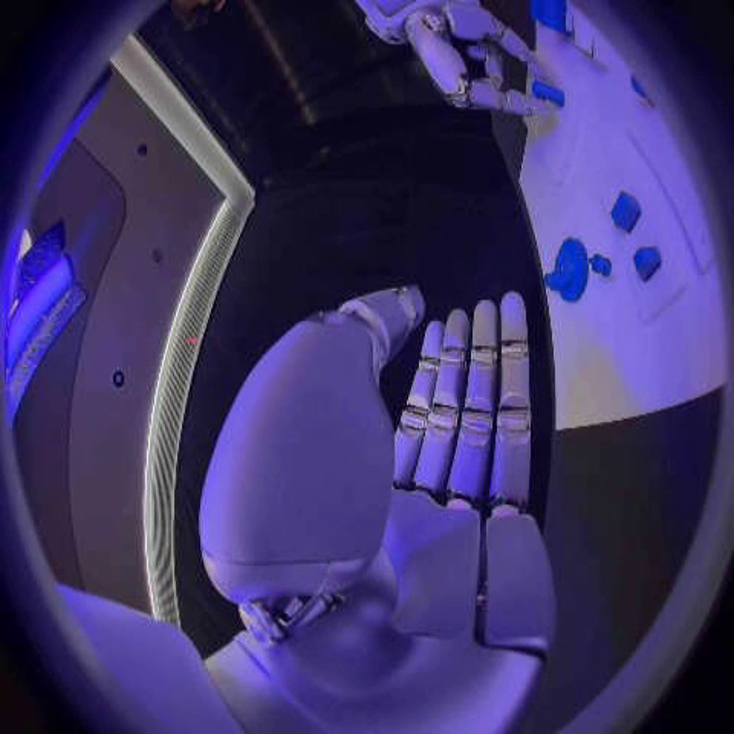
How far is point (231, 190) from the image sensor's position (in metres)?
1.201

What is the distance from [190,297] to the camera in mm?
1074

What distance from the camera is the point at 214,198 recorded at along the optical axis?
1.141 m

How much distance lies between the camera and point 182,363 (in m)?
1.046

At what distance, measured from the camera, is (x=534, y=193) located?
0.764ft

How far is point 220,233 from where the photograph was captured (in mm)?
1189

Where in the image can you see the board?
[643,338]

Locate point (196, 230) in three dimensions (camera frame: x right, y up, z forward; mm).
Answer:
(-1269, 802, 1084)

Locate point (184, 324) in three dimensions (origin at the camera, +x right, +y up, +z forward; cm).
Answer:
(-123.8, 22.2, 105.2)

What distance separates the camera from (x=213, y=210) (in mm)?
1146

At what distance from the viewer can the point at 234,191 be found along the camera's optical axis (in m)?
1.216
